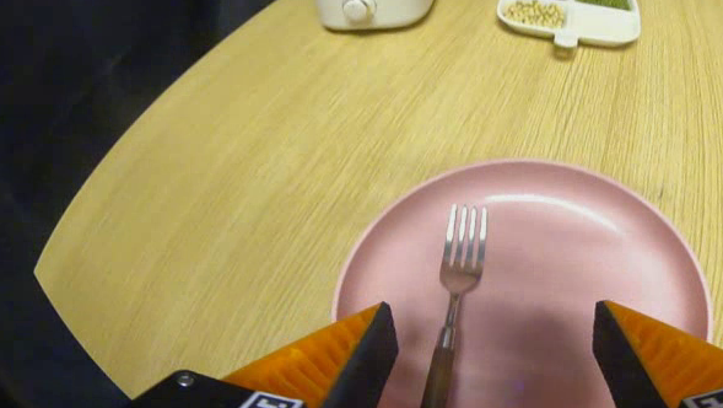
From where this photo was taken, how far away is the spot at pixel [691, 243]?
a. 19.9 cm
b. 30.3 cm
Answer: a
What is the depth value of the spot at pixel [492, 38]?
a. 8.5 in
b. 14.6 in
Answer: b
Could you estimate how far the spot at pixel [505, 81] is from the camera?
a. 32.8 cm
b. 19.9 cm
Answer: a
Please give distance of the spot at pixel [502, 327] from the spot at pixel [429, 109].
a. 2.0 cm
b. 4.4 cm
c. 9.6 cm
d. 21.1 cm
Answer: d
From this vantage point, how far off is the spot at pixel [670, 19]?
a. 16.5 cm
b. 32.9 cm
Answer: b
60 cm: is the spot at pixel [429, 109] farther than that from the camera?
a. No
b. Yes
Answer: a
